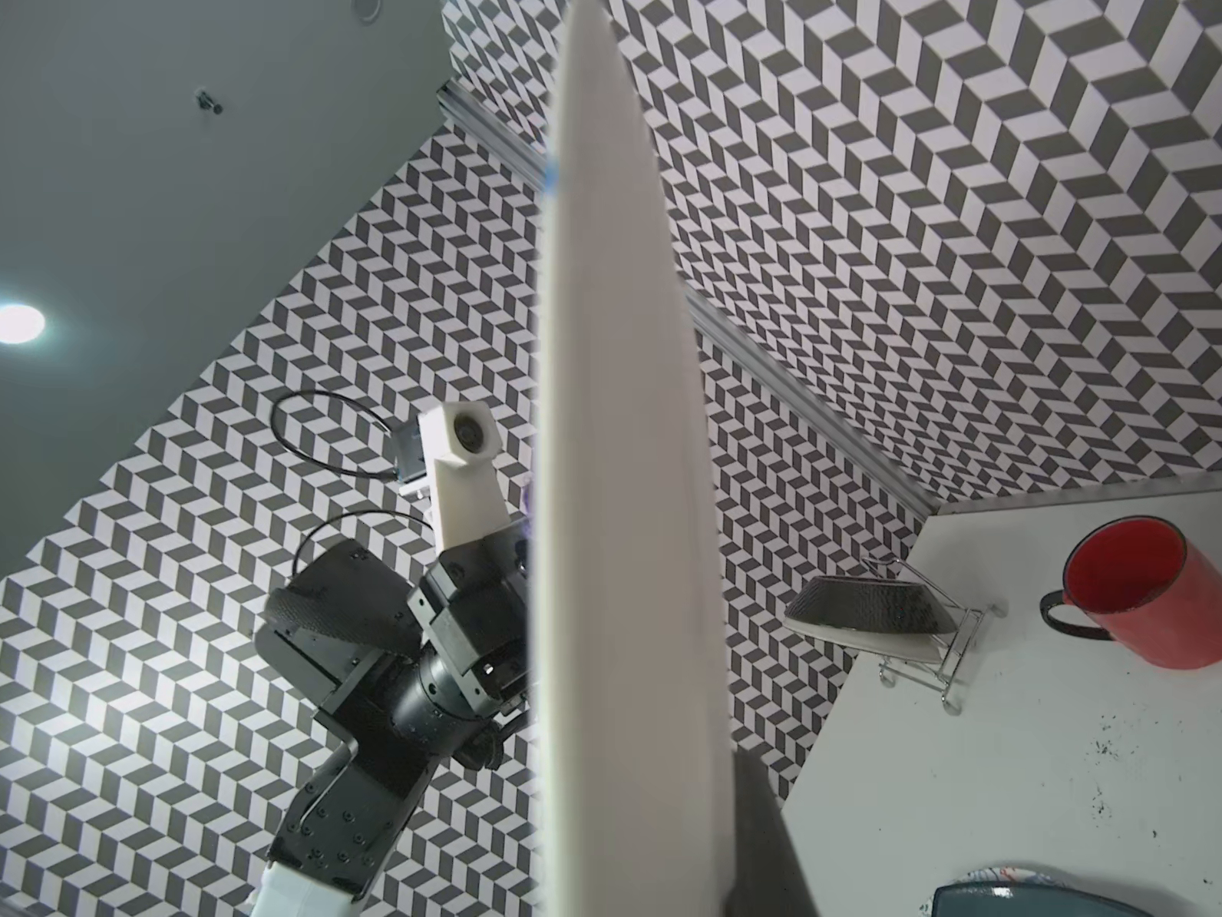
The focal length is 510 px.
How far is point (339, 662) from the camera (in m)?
0.28
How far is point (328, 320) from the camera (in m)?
0.67
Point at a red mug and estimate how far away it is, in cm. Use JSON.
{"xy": [1197, 630], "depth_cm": 37.0}
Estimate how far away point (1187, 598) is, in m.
0.36
